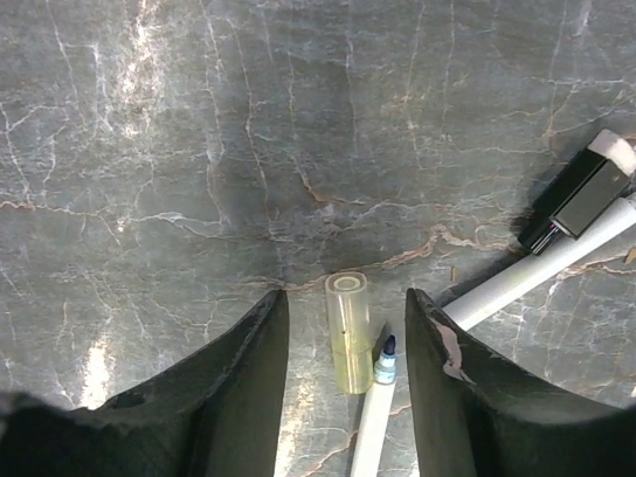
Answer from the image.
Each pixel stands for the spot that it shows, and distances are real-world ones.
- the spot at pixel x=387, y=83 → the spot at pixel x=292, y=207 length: 4.3 centimeters.
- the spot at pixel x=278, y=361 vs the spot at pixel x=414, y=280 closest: The spot at pixel x=278, y=361.
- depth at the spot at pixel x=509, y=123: 13.9 centimeters.
